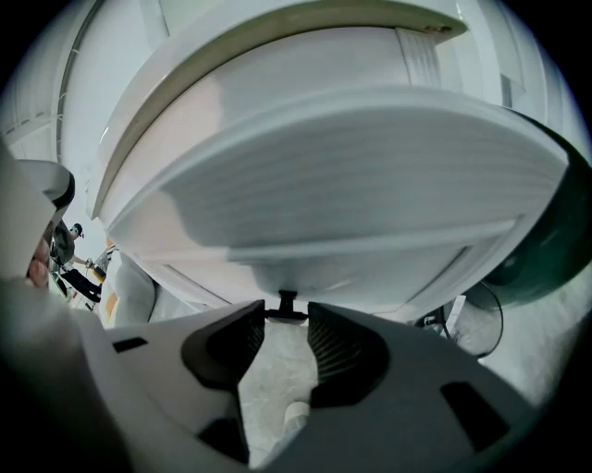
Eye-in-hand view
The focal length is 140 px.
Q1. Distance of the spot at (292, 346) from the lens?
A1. Maybe 508 mm.

